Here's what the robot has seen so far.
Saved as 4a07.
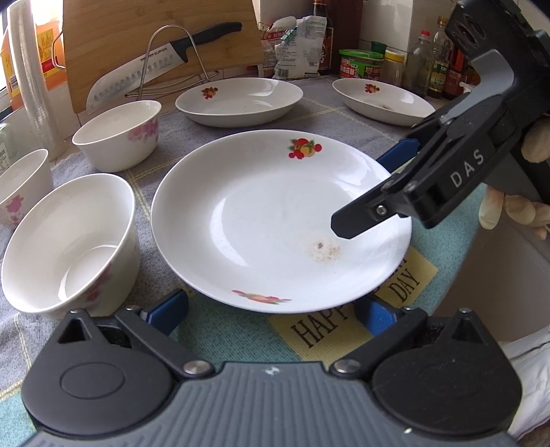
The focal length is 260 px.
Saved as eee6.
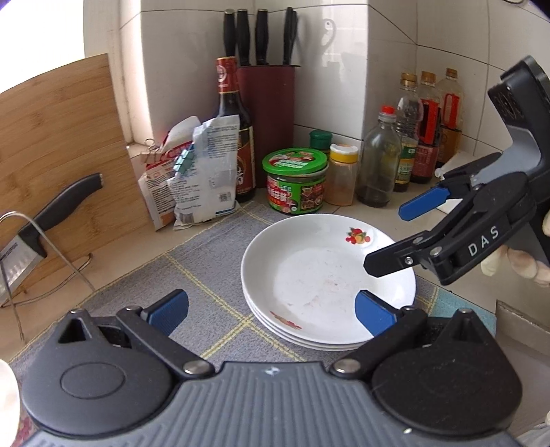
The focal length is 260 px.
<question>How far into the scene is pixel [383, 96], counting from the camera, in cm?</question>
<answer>Close to 39.3 centimeters.</answer>
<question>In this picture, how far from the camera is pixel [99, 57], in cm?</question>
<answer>Roughly 22.4 centimeters.</answer>
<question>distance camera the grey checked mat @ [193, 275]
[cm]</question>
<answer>Approximately 30.7 centimeters.</answer>
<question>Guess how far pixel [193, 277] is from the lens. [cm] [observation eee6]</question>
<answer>I'd say 30.3 centimeters.</answer>
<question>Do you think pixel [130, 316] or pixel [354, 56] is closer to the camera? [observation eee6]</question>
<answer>Pixel [130, 316] is closest.</answer>
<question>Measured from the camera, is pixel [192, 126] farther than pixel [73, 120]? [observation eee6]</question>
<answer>yep</answer>
